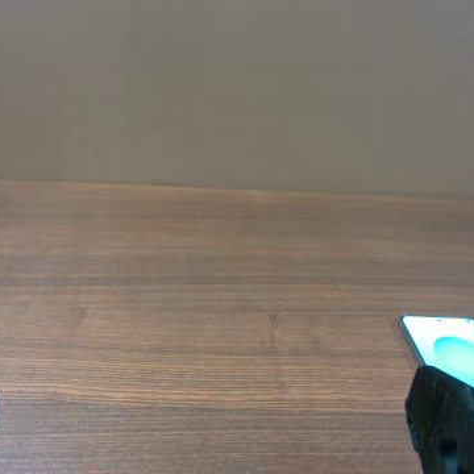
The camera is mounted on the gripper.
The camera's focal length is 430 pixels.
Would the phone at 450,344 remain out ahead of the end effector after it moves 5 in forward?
yes
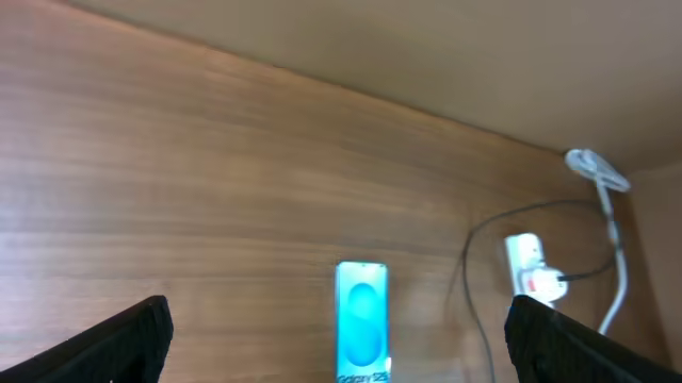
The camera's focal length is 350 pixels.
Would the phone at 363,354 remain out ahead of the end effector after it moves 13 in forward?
no
